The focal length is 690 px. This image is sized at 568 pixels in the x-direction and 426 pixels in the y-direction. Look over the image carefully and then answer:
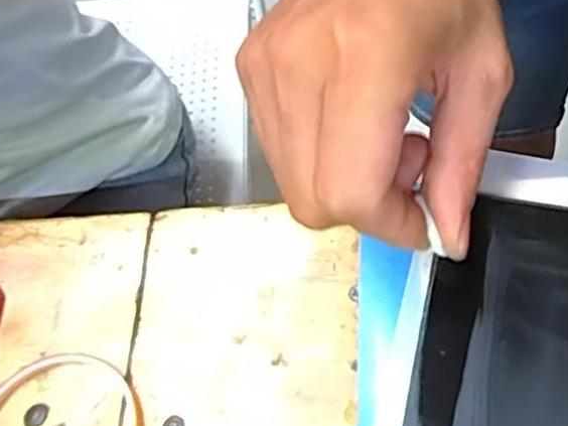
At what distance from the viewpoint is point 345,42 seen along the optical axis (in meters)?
0.192

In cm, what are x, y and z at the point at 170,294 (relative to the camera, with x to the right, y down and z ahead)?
(-6.0, 4.3, 40.5)

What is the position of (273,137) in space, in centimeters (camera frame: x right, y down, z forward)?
(-0.3, -2.6, 23.2)

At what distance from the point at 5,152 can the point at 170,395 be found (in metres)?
0.247

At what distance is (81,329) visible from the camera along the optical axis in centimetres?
40.4

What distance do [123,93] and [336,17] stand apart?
43.4cm

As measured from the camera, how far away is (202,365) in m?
0.385

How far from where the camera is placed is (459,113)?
224 mm

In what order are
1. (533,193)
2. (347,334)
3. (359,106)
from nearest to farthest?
(359,106) < (533,193) < (347,334)

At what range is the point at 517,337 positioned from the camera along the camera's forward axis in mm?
226

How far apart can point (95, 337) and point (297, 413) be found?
0.385 ft

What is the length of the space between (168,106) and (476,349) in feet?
1.476

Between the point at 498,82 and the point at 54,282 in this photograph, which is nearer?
the point at 498,82

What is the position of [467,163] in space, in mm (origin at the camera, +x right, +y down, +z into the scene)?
(62, -16, 225)

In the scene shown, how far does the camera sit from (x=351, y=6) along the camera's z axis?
197 millimetres

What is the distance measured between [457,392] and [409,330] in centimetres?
2.6

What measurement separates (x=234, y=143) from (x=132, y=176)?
0.628 ft

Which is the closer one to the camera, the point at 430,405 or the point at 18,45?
the point at 430,405

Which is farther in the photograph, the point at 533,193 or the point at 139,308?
the point at 139,308

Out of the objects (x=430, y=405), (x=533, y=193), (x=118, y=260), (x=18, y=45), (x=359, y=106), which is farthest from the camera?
(x=18, y=45)

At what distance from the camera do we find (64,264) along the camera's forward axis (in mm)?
423

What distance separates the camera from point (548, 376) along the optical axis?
219mm

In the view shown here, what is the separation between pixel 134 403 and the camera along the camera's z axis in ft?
1.246
